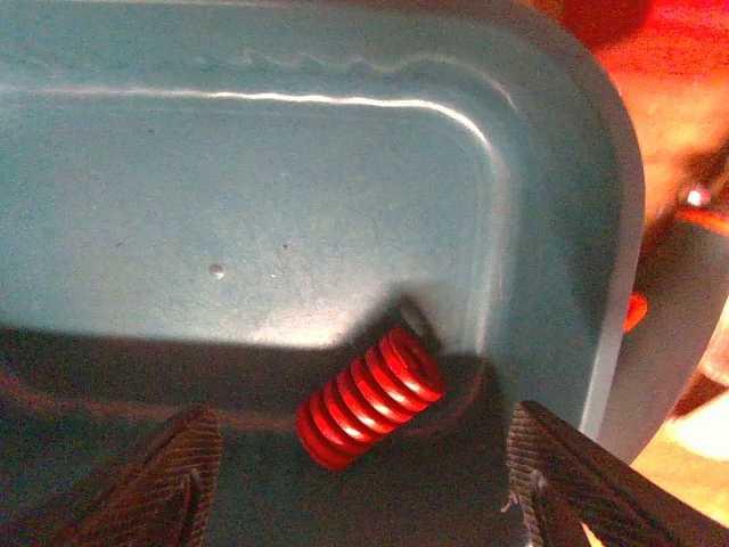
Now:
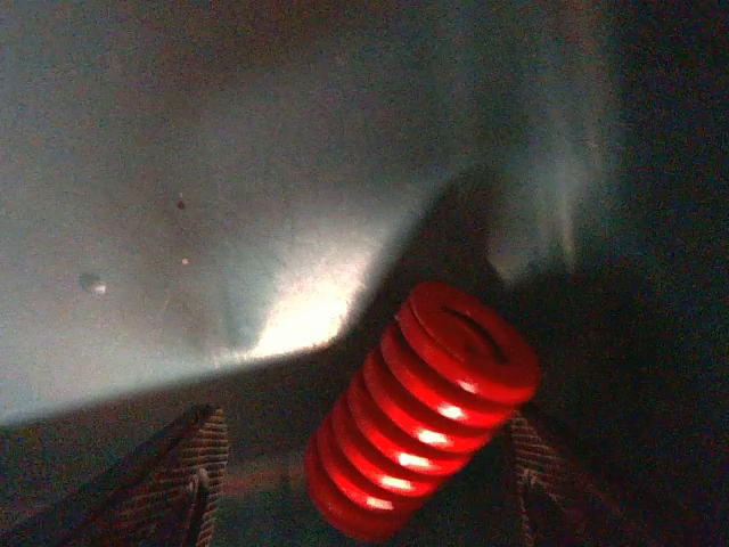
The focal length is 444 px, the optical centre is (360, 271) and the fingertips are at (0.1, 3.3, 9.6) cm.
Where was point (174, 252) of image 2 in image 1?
[270, 269]
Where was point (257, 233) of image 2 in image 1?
[319, 274]
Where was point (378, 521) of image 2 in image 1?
[337, 456]
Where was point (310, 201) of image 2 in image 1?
[352, 267]
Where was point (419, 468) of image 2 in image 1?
[372, 426]
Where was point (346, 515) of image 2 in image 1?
[320, 448]
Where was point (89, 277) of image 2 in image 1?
[216, 267]
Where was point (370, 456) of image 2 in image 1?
[345, 414]
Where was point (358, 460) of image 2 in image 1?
[336, 415]
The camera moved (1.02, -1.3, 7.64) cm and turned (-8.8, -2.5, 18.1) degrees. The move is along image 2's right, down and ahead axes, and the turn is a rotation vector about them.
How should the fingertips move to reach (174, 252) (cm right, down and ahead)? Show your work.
Same point in image 1: (270, 269)
Lens distortion: small
Without the rotation = (270, 269) rotated by (8.8, 2.5, -18.1) degrees = (282, 227)
Parallax in x = 282 - 174 = 108 px
Pixels from centre = 282 - 360 = -78 px
Depth = (focal length * move right - pixels from centre * move ahead) / parallax = (444 * 1.02 - (-78) * 7.64) / 108 = (452.88 - (-595.92)) / 108 = 1048.8 / 108 = 9.7 cm
Right of the camera = (x - centre x) * depth / focal length = (174 - 360) * 9.7 / 444 = -4.1 cm
Down from the camera = (y - centre y) * depth / focal length = (252 - 271) * 9.7 / 444 = -0.4 cm
From the fingertips = (right, down, depth) - fingertips = (-4.1, -0.4, 9.7) - (0.1, 3.3, 9.6) = (-4.2, -3.7, 0.1) cm
Between the fingers? no
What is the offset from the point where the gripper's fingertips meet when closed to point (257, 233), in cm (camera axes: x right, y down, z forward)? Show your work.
Same point in image 1: (319, 274)
Lens distortion: small
Without the rotation = (319, 274) rotated by (8.8, 2.5, -18.1) degrees = (330, 216)
Parallax in x = 330 - 257 = 73 px
Pixels from centre = 330 - 360 = -30 px
Depth = (focal length * move right - pixels from centre * move ahead) / parallax = (444 * 1.02 - (-30) * 7.64) / 73 = (452.88 - (-229.2)) / 73 = 682.08 / 73 = 9.3 cm
Right of the camera = (x - centre x) * depth / focal length = (257 - 360) * 9.3 / 444 = -2.2 cm
Down from the camera = (y - centre y) * depth / focal length = (233 - 271) * 9.3 / 444 = -0.8 cm
From the fingertips = (right, down, depth) - fingertips = (-2.2, -0.8, 9.3) - (0.1, 3.3, 9.6) = (-2.3, -4.1, -0.3) cm
Between the fingers? no
